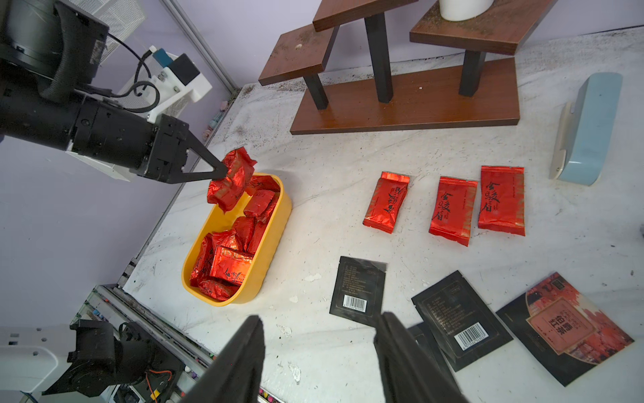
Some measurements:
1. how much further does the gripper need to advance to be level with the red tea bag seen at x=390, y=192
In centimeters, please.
30.5 cm
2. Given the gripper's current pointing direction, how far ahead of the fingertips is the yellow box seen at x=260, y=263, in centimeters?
24.9 cm
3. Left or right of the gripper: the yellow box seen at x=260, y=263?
left
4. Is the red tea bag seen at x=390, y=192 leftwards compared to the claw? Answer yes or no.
no
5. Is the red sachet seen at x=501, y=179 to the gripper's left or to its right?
right
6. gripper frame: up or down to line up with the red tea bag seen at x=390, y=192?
down
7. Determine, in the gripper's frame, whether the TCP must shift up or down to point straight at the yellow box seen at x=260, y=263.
down
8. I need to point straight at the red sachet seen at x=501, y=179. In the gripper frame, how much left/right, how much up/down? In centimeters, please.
right 28.3 cm, down 4.6 cm
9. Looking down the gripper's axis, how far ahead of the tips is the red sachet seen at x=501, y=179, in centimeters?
26.4 cm
